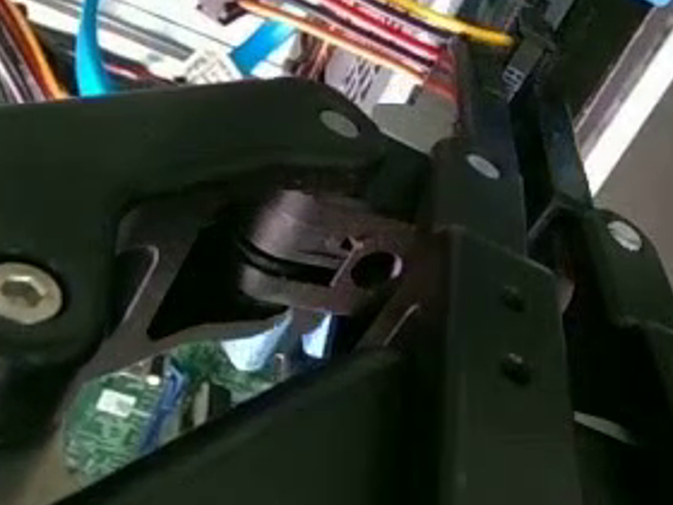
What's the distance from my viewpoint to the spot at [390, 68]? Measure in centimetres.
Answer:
around 16.1 centimetres
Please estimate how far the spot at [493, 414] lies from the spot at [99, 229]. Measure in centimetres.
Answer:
around 3.6 centimetres
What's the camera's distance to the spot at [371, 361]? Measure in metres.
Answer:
around 0.088 metres
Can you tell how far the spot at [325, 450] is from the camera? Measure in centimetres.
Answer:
around 7.7 centimetres
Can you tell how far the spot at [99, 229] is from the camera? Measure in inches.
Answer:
around 3.2 inches
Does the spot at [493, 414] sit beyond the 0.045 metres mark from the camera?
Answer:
yes
